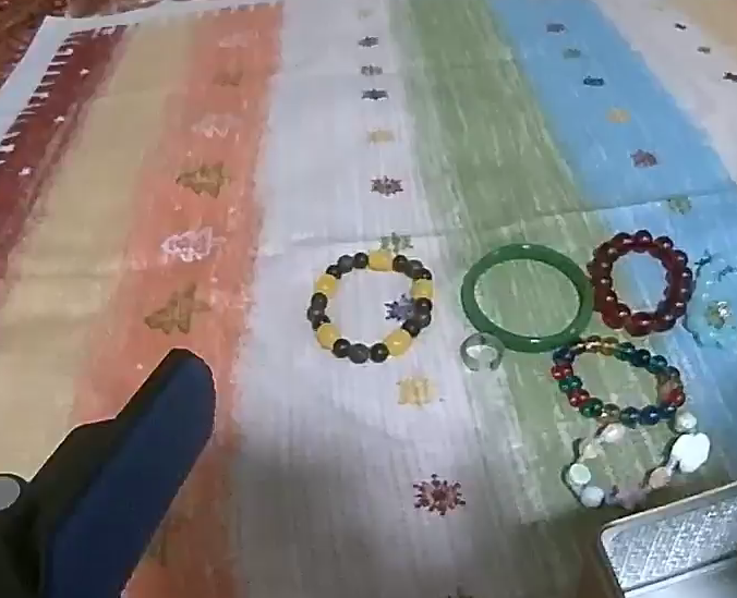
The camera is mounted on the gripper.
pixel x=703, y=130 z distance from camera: 47.1 cm
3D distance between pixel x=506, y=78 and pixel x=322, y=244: 25.1 cm
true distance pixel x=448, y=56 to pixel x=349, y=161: 18.2 cm
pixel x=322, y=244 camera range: 41.9 cm
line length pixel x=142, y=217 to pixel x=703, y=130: 43.2 cm
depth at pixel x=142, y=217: 45.2 cm
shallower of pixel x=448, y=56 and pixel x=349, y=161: Pixel x=349, y=161
